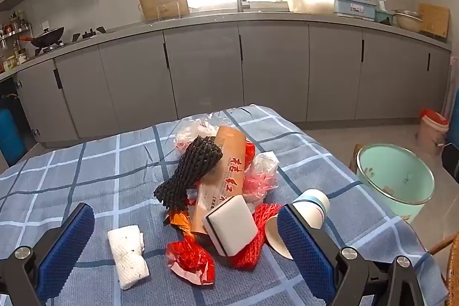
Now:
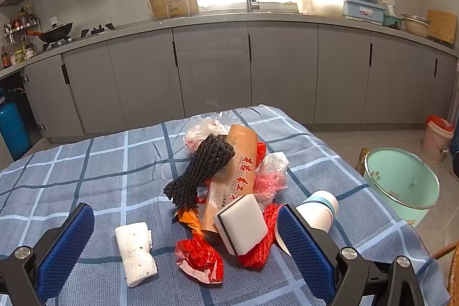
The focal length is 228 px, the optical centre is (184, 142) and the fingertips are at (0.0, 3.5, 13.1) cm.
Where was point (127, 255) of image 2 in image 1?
[120, 258]
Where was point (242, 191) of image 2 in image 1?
[231, 192]
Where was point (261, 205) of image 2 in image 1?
[251, 205]
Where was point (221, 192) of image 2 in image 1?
[210, 193]
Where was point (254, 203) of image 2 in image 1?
[242, 204]
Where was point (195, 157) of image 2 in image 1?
[184, 160]
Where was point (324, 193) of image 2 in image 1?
[315, 191]
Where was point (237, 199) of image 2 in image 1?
[226, 200]
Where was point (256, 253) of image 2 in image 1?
[246, 253]
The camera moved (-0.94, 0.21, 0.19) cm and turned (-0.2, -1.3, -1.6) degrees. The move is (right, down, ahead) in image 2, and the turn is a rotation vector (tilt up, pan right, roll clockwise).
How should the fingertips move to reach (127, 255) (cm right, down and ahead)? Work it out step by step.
In image 1: (120, 258)
Lens distortion: too large to triangulate
Depth ≈ 27.3 cm
Right of the camera ≈ -7.6 cm
Down from the camera ≈ 15.2 cm
From the fingertips = (right, down, depth) − fingertips = (-7.6, 15.2, 27.3) − (0.0, 3.5, 13.1) = (-7.6, 11.7, 14.2) cm
Between the fingers? no
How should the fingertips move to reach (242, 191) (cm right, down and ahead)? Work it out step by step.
In image 1: (231, 192)
Lens distortion: small
With the camera's turn undone = (231, 192) rotated by (0.2, 1.3, 1.6) degrees = (235, 193)
Disparity in x = 235 − 242 = -7 px, too small to triangulate
Depth ≈ 29.1 cm
Right of the camera ≈ 7.6 cm
Down from the camera ≈ 6.5 cm
From the fingertips = (right, down, depth) − fingertips = (7.6, 6.5, 29.1) − (0.0, 3.5, 13.1) = (7.6, 3.0, 16.0) cm
Between the fingers? no
